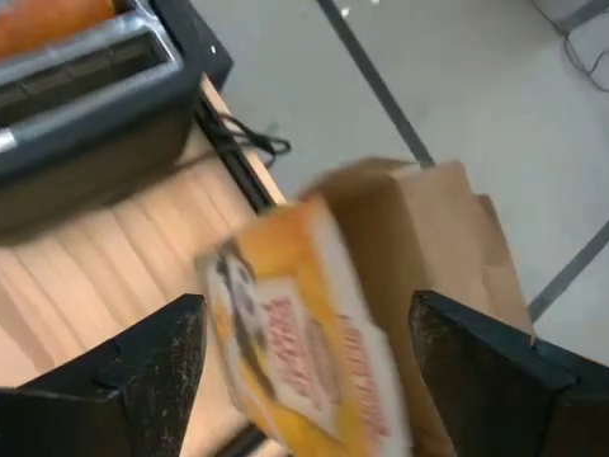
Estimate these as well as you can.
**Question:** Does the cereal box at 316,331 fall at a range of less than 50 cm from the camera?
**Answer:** Yes

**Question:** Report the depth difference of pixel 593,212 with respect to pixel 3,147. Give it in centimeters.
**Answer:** 195.3 cm

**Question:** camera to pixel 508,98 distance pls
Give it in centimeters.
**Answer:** 210.5 cm

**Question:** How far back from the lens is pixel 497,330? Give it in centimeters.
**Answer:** 8.3 cm

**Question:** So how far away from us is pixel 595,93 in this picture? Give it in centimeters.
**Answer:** 241.6 cm

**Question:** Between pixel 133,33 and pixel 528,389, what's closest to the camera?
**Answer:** Pixel 528,389

